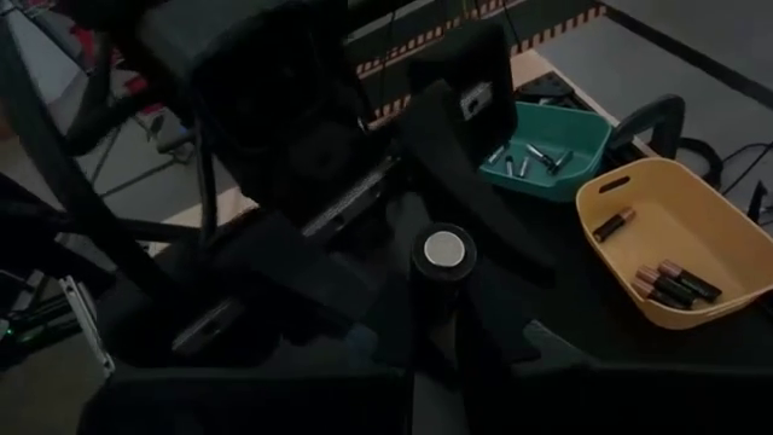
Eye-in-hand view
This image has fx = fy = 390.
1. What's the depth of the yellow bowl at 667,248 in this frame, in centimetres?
38.1 cm
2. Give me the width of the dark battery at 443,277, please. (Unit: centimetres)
1.3 cm
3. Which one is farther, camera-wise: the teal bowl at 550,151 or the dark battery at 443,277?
The teal bowl
